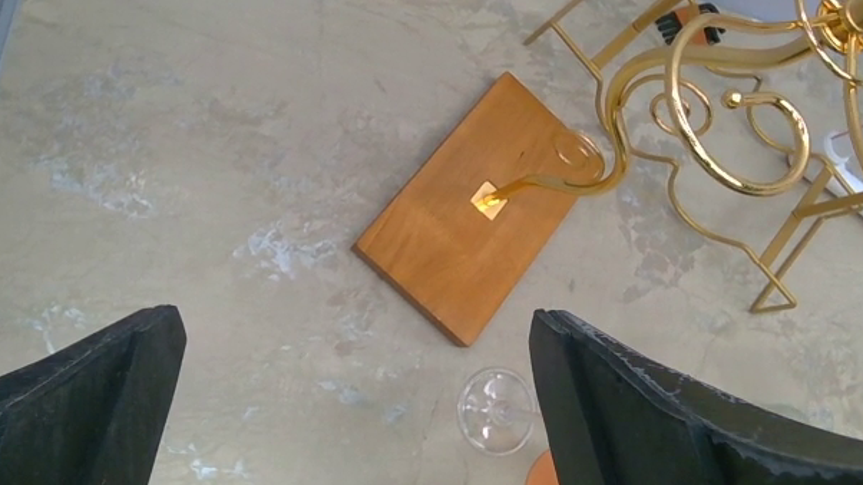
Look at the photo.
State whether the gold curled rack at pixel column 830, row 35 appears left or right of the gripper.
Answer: right
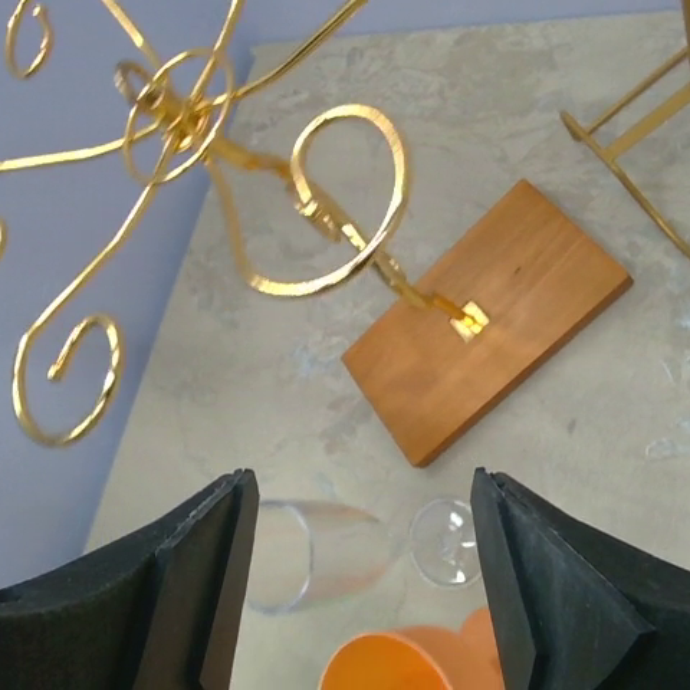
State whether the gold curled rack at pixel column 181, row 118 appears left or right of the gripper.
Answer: left
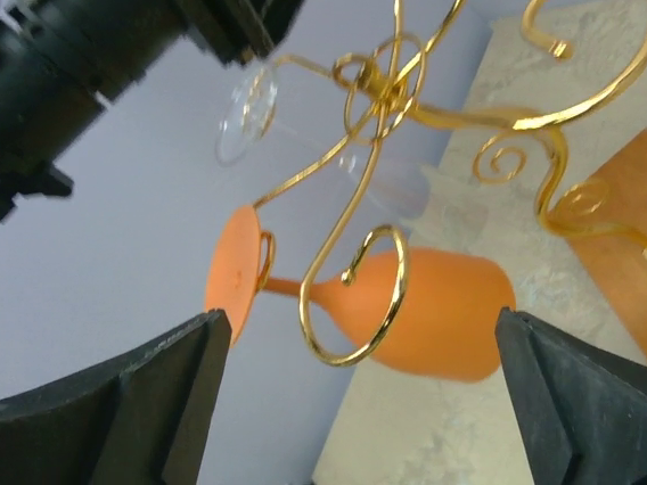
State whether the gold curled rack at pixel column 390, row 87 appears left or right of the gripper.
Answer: right
